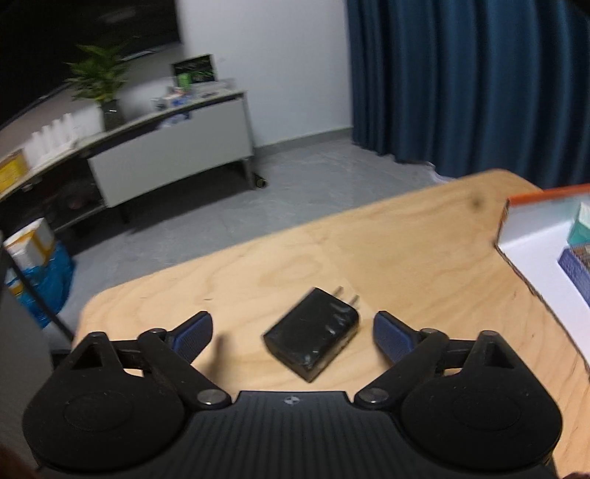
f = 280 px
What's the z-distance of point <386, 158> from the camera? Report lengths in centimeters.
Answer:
136.7 centimeters
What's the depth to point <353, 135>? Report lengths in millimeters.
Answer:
1520 millimeters
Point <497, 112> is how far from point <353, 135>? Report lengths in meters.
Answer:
0.909 meters
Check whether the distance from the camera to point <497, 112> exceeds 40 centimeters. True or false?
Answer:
true
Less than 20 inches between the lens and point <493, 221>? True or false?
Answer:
true
